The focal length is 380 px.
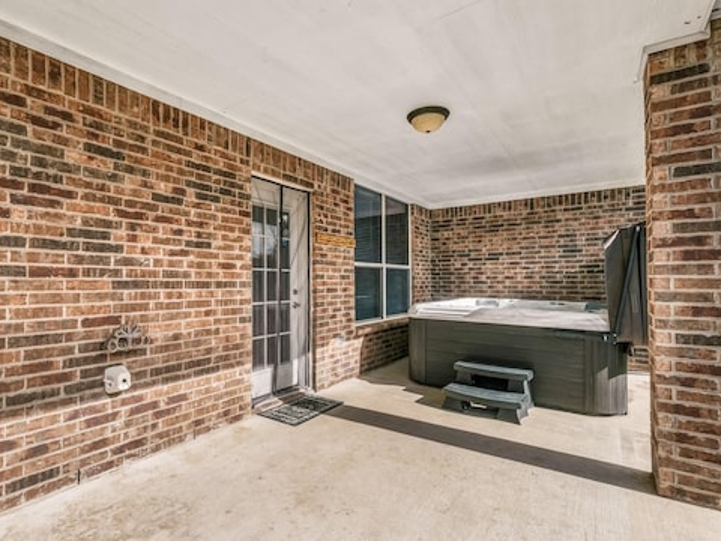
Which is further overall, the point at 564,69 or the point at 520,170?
the point at 520,170

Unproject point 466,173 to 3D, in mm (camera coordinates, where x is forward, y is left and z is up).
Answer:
(4964, -1286, 1210)

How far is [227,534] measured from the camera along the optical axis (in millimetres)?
1796

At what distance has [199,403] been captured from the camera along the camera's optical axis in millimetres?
2874

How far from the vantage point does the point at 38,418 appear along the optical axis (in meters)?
1.97

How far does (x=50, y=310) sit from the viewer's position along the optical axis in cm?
202

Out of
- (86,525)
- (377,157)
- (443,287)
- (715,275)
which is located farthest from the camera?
(443,287)

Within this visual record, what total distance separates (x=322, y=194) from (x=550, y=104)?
2.27m

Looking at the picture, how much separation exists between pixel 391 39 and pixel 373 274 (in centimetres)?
359

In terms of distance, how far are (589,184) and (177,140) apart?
5.36 m

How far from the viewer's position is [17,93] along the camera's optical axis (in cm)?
191

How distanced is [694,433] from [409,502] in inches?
62.4

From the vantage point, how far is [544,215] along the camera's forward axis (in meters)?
6.16

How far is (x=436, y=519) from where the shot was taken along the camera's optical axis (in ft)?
6.62

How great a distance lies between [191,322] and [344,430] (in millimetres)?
1493

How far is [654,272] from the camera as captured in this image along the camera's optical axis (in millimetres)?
2383

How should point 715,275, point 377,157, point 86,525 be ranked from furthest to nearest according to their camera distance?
point 377,157, point 715,275, point 86,525

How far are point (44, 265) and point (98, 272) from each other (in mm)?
290

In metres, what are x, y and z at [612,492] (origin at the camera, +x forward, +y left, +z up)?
(2.37, -1.42, -1.27)

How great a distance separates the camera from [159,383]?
260 cm

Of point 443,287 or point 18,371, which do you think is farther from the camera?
point 443,287

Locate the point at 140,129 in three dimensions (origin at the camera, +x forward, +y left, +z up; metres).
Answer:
(2.50, 1.52, 0.97)

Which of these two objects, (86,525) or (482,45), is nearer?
(86,525)
